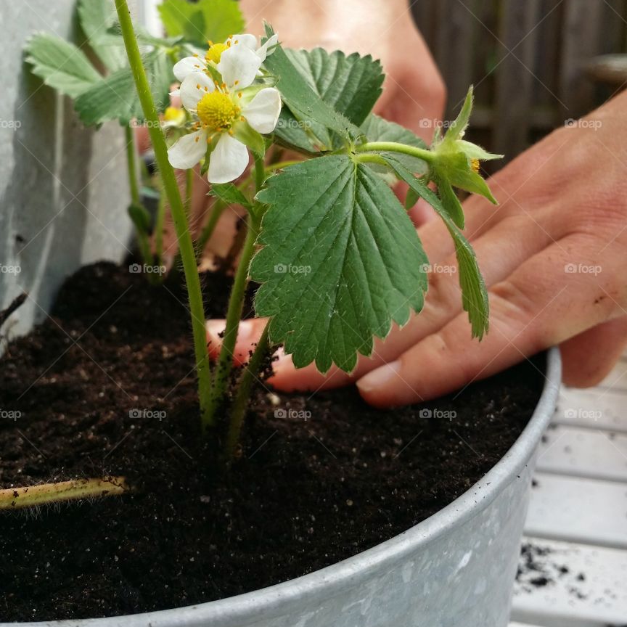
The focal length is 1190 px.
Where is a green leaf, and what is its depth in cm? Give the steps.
Position in the image: (334, 261)
Edges: (329, 157), (340, 366)
Size in pixels = √((340 - 329)² + (366 - 157)²) = 209 px
Real size ≈ 4.3 cm
Distance from the camera = focal length · real size / size in pixels = 1190 · 4.3 / 209 = 24.5 cm
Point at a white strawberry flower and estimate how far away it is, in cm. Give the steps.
Position in the image: (225, 106)
Edges: (208, 178), (242, 35)
Size in pixels = √((242 - 208)² + (178 - 35)²) = 147 px
Real size ≈ 3.1 cm
Distance from the camera = focal length · real size / size in pixels = 1190 · 3.1 / 147 = 25.1 cm
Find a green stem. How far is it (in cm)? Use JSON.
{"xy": [167, 186], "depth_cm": 26.0}
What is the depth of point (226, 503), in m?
0.27
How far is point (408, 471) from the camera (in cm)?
28.1
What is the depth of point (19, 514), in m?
0.26
